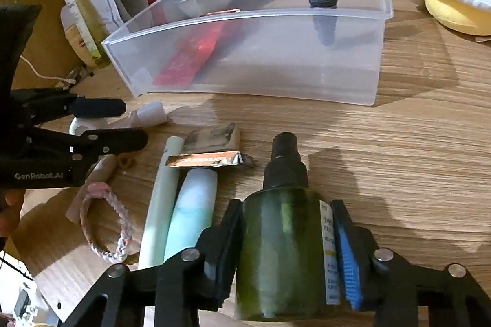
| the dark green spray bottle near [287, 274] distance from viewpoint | 0.078 m |
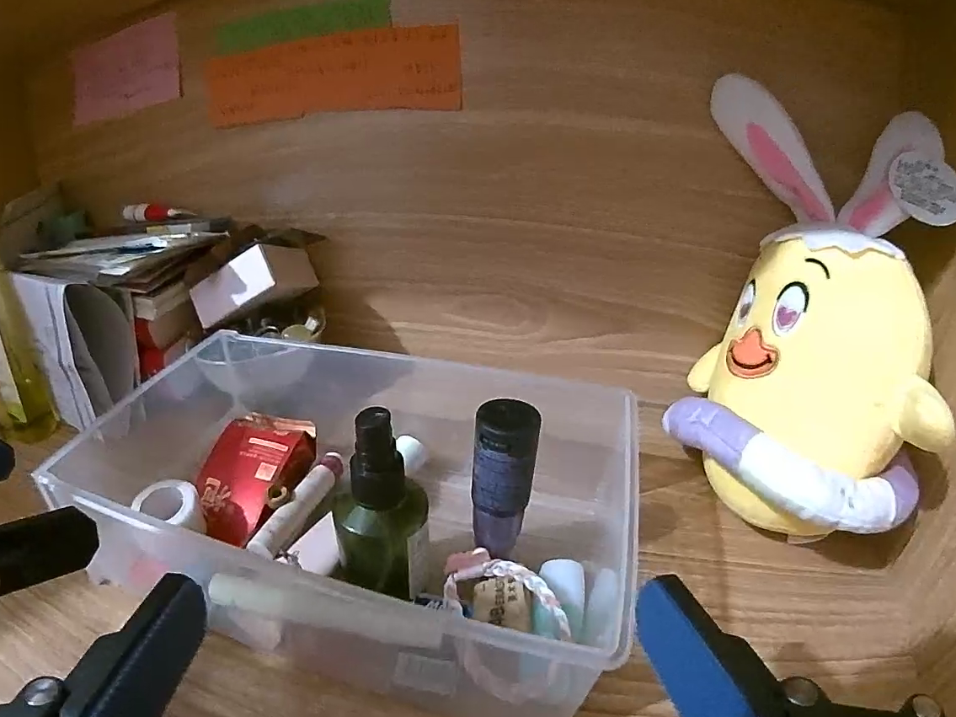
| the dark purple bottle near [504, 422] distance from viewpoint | 0.198 m |
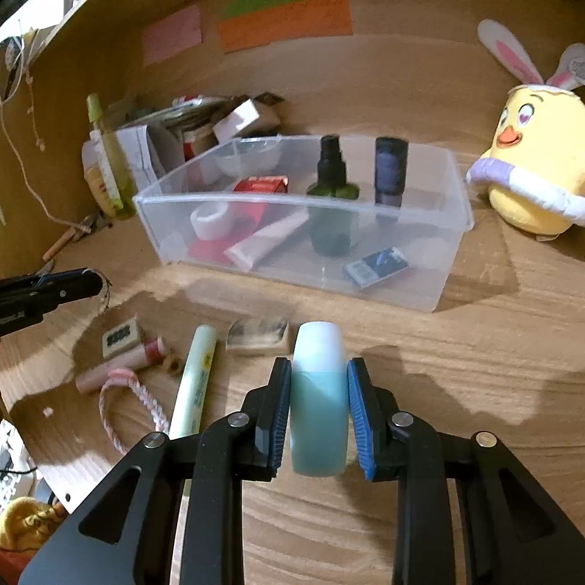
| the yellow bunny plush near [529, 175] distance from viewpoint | 0.172 m |
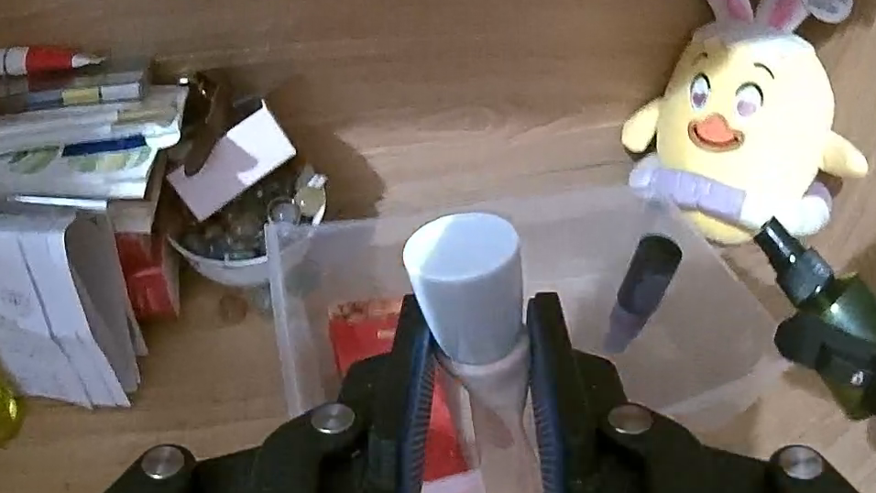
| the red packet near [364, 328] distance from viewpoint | 0.299 m |
